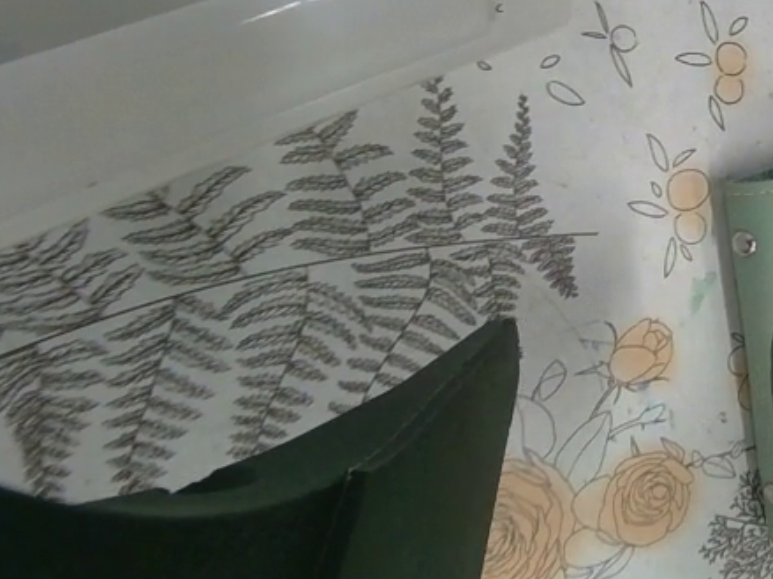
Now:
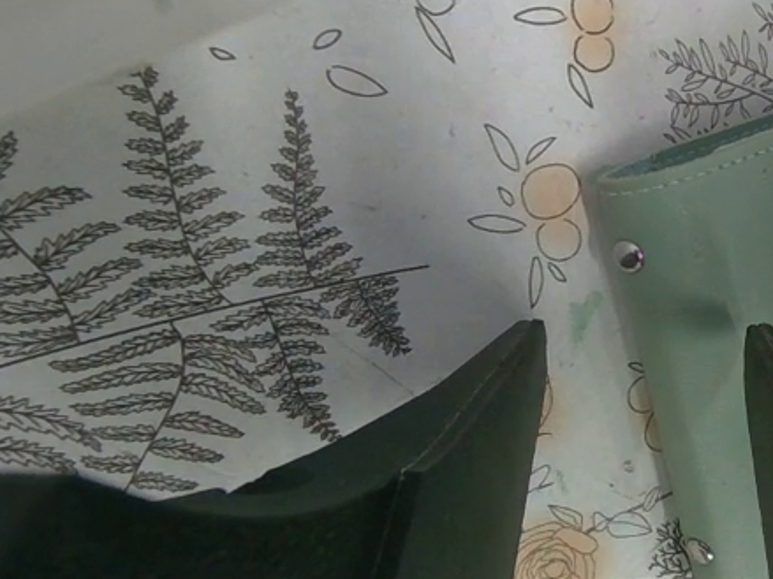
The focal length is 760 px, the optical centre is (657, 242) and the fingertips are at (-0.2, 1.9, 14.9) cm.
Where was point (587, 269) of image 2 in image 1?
[708, 253]
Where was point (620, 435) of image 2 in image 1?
[720, 390]
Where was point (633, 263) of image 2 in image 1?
[747, 248]
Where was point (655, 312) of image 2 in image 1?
[757, 293]
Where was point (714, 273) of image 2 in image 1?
out of view
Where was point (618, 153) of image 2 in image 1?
[740, 167]
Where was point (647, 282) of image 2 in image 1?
[753, 267]
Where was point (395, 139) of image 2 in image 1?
[585, 138]
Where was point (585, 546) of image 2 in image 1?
[684, 477]
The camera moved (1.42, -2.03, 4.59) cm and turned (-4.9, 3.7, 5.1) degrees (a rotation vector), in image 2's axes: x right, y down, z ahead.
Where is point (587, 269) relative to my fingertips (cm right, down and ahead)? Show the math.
Match in image 1: (708, 253)
Lens distortion: small
Corrected for the turn = (708, 253) rotated by (4.9, -3.7, -5.1) degrees = (657, 186)
Disparity in y = 186 − 269 = -83 px
Pixels from centre = 186 − 242 = -56 px
Depth = (focal length × move down − pixels from centre × move ahead) ÷ disparity = (760 × (-2.03) − (-56) × 4.59) ÷ (-83) = (-1542.8 − (-257.04)) ÷ (-83) = -1285.76 ÷ (-83) = 15.5 cm
Right of the camera = (x − centre x) × depth ÷ focal length = (587 − 657) × 15.5 ÷ 760 = -1.4 cm
Down from the camera = (y − centre y) × depth ÷ focal length = (269 − 242) × 15.5 ÷ 760 = 0.6 cm
Offset = (right, down, depth) − fingertips = (-1.4, 0.6, 15.5) − (-0.2, 1.9, 14.9) = (-1.2, -1.3, 0.6) cm
Would closing now pinch that exact spot? maybe
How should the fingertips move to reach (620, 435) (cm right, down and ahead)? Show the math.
Match in image 1: (720, 390)
Lens distortion: small
Corrected for the turn = (720, 390) rotated by (4.9, -3.7, -5.1) degrees = (680, 319)
Disparity in y = 319 − 435 = -116 px
Pixels from centre = 319 − 242 = 77 px
Depth = (focal length × move down − pixels from centre × move ahead) ÷ disparity = (760 × (-2.03) − 77 × 4.59) ÷ (-116) = (-1542.8 − 353.43) ÷ (-116) = -1896.23 ÷ (-116) = 16.3 cm
Right of the camera = (x − centre x) × depth ÷ focal length = (620 − 657) × 16.3 ÷ 760 = -0.8 cm
Down from the camera = (y − centre y) × depth ÷ focal length = (435 − 242) × 16.3 ÷ 760 = 4.1 cm
Offset = (right, down, depth) − fingertips = (-0.8, 4.1, 16.3) − (-0.2, 1.9, 14.9) = (-0.6, 2.2, 1.4) cm
Would closing now pinch that exact spot? no
